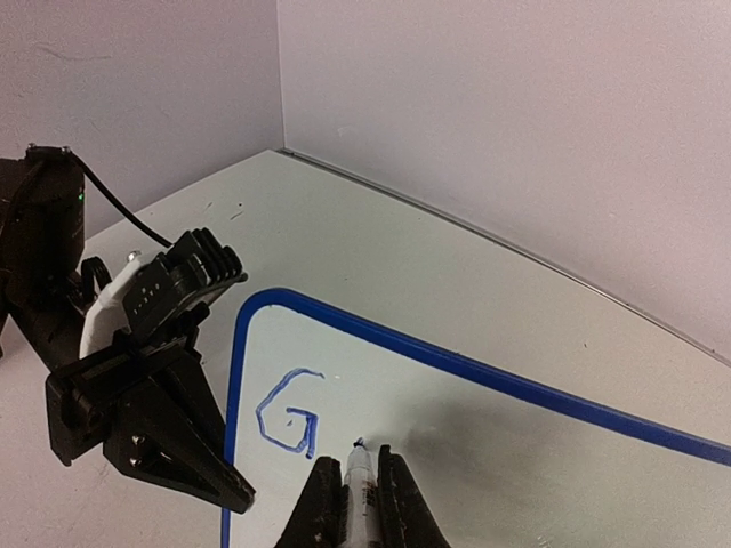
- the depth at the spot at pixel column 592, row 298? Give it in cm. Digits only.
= 42.9
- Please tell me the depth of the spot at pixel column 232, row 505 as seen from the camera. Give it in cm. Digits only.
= 16.8
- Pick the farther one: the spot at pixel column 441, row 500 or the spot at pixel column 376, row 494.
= spot at pixel column 441, row 500
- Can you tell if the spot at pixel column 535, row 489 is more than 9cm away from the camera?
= yes
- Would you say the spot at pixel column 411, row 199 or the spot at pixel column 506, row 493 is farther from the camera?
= spot at pixel column 411, row 199
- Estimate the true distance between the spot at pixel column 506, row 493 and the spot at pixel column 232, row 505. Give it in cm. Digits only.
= 13.1
